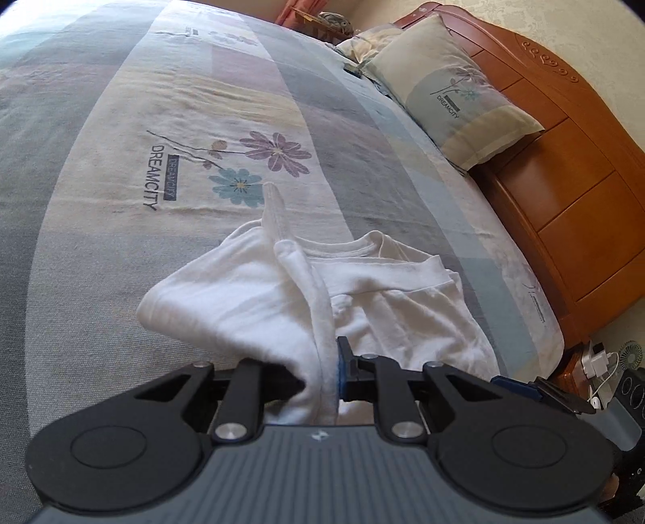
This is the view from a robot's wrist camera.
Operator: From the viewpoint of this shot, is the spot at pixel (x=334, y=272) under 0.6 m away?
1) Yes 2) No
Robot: 1
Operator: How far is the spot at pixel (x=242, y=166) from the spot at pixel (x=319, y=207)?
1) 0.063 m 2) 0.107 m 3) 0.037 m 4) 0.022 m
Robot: 2
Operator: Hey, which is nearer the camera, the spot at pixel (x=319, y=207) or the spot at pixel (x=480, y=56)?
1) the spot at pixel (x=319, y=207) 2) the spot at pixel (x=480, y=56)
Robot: 1
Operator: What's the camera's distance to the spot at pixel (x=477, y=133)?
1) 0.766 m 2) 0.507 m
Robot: 1
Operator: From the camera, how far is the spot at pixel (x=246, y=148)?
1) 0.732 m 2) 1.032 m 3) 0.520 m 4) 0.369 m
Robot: 4
